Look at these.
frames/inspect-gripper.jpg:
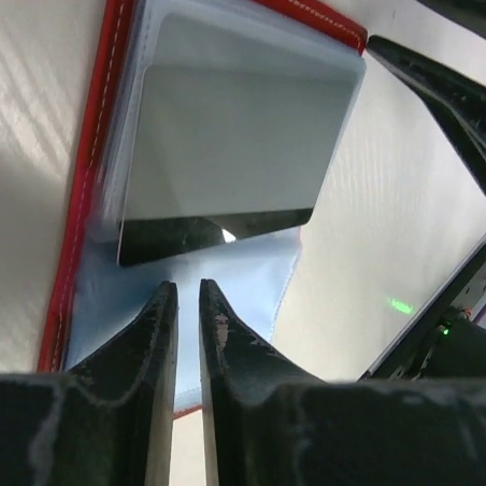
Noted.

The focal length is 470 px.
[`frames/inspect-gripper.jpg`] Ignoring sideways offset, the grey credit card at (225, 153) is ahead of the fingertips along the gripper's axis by 21 mm.
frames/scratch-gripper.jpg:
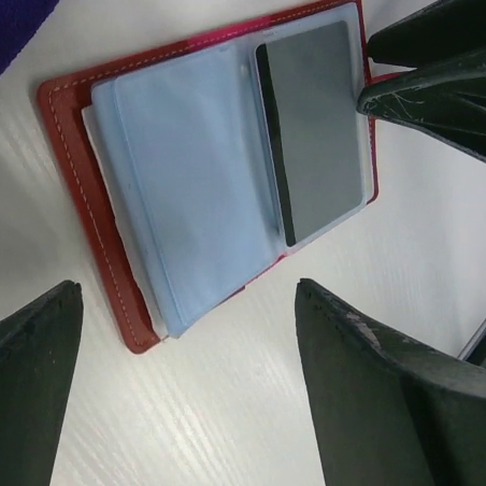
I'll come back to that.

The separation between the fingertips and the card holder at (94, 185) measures 46 mm.
